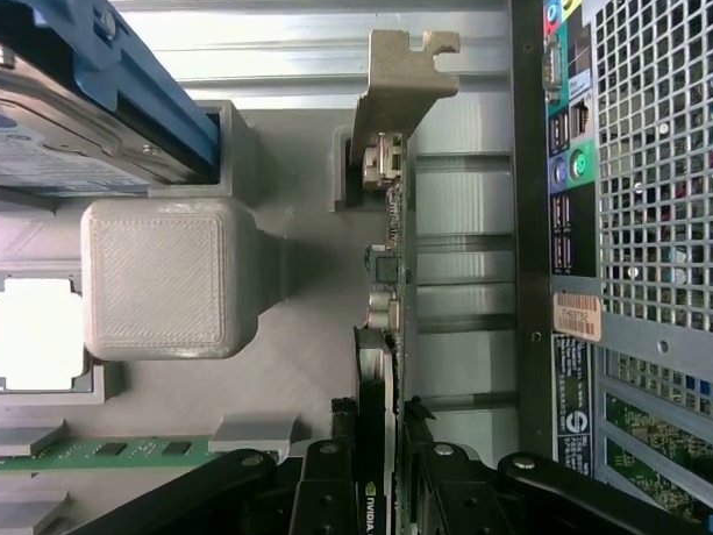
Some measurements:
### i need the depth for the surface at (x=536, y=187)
Around 8 in

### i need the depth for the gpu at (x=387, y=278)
Around 6 in

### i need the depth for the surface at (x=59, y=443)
Around 8 in

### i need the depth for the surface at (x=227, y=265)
Around 3 in

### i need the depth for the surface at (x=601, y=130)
Around 7 in

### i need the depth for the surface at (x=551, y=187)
Around 8 in

